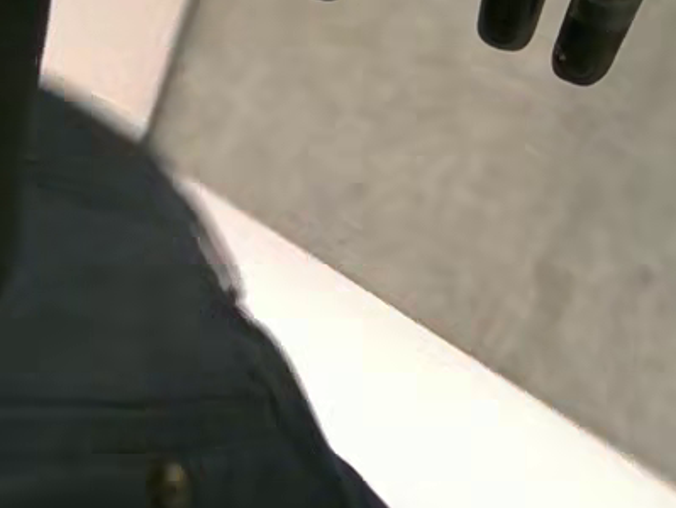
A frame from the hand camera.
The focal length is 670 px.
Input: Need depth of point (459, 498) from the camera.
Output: 0.438 meters or so.
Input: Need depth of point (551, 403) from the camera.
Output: 0.658 meters or so.
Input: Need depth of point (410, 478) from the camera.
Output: 0.435 meters or so.
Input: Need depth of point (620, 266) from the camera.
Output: 0.621 meters or so.
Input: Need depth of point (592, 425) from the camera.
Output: 0.638 meters or so.
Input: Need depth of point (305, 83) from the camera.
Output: 0.810 meters or so.
